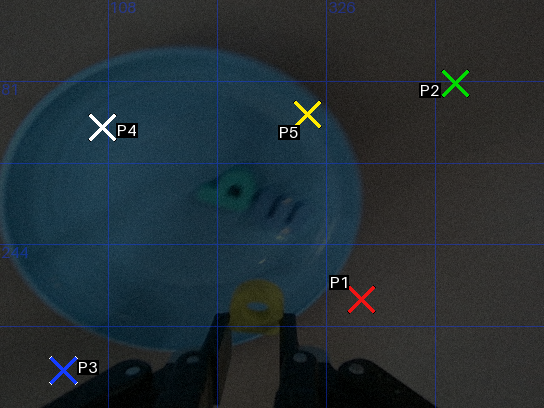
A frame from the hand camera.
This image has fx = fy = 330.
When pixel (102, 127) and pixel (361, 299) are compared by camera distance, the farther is pixel (361, 299).
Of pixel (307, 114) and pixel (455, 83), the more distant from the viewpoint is pixel (455, 83).
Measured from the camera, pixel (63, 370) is 24.9cm away.
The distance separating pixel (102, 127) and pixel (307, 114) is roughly 10.9cm.
